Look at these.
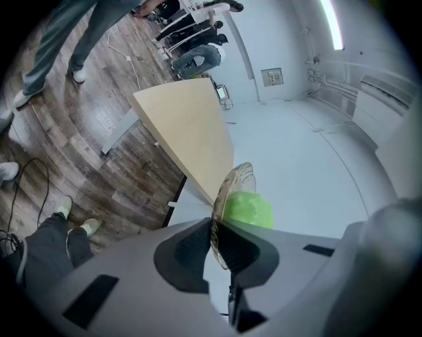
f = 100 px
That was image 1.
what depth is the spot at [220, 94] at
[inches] 90.1
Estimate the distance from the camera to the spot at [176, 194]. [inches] 51.1
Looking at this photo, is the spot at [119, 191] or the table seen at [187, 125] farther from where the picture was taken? spot at [119, 191]
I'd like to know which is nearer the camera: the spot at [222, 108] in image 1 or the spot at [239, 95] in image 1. spot at [239, 95] in image 1
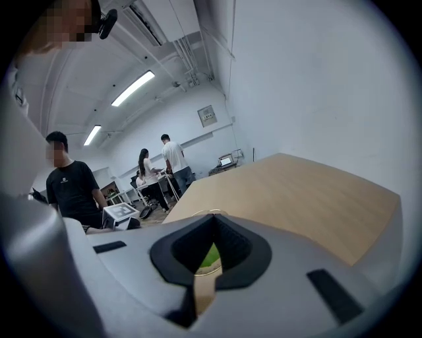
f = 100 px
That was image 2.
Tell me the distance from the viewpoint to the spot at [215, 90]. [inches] 100.9
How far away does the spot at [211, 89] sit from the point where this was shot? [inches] 101.1
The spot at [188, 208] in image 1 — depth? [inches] 42.0
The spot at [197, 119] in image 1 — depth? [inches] 21.8
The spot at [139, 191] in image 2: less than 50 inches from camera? no
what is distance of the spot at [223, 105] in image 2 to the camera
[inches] 104.5
